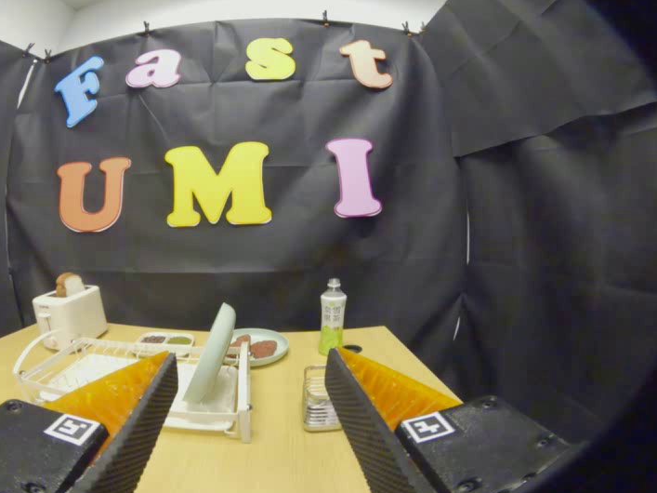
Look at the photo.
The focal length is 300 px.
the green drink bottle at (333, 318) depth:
669 millimeters.
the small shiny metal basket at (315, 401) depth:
381 millimeters.
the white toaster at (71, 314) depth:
496 millimeters.
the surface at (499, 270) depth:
864 millimeters.
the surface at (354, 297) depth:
980 millimeters.
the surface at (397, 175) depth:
1007 millimeters.
